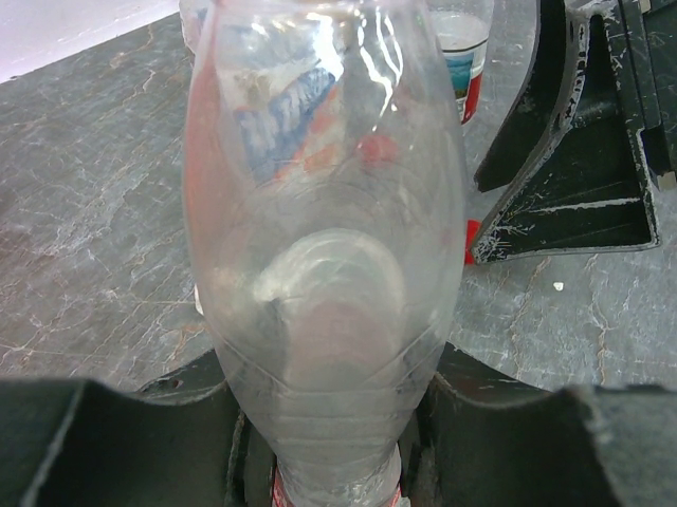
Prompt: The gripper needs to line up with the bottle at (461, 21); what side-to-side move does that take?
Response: 0.082 m to the right

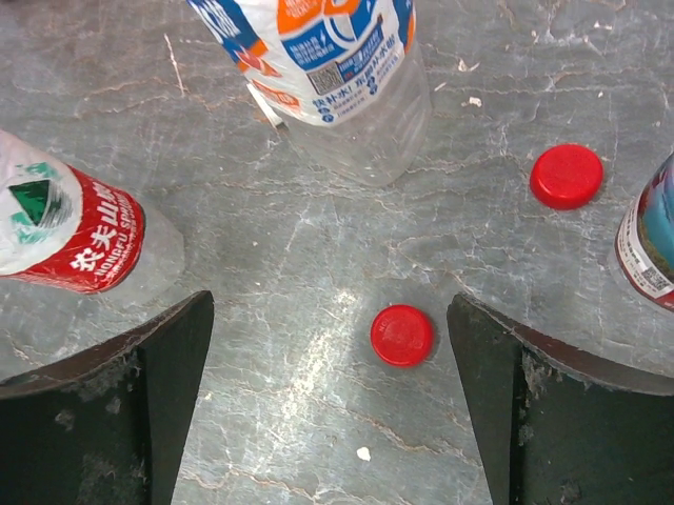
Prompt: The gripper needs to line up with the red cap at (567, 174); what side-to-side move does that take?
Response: 0.116 m to the right

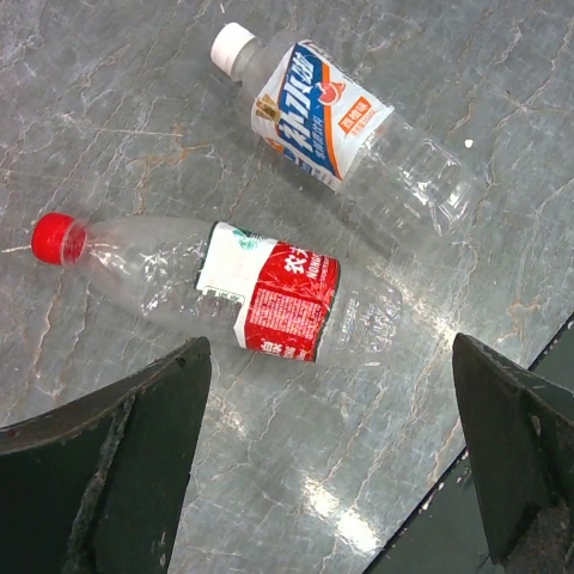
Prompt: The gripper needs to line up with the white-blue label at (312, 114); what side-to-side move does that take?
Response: 0.012 m to the left

